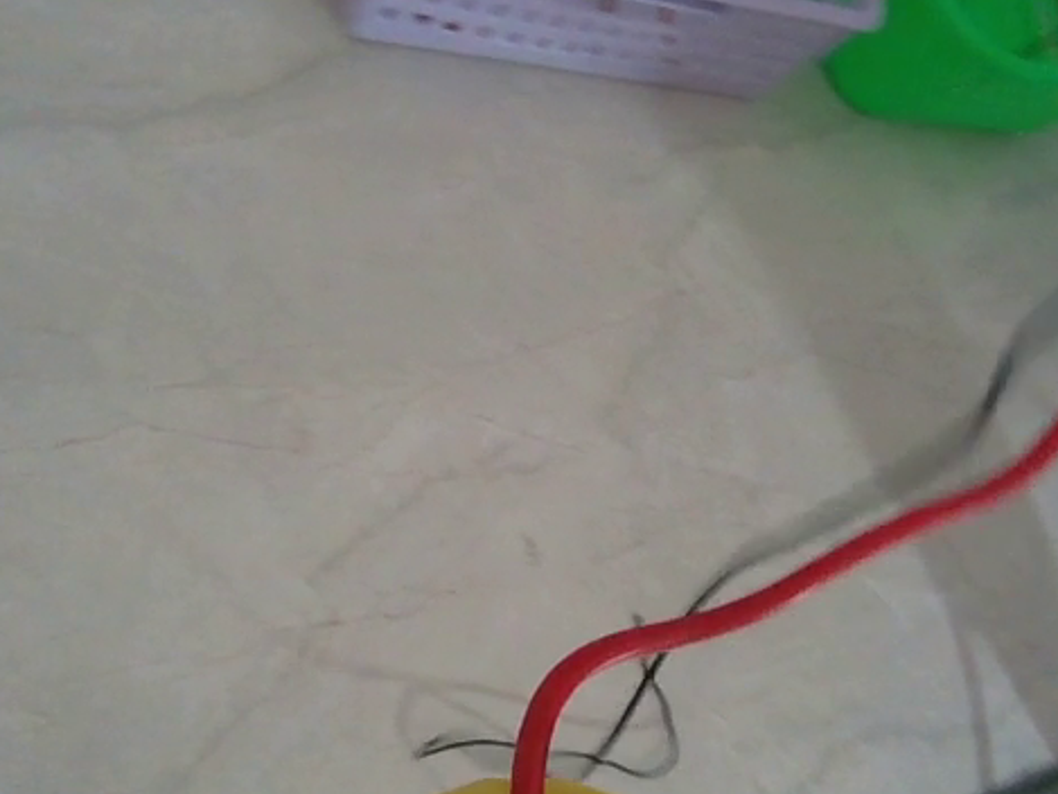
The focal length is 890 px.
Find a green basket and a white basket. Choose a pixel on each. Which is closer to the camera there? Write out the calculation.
Green basket: at (1056, 28), depth ≈ 59.5 cm
White basket: at (725, 21), depth ≈ 39.8 cm
Depths: 39.8 < 59.5
Closer to the camera: white basket
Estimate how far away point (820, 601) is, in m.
0.439
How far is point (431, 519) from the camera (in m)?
0.359
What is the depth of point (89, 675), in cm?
29.6
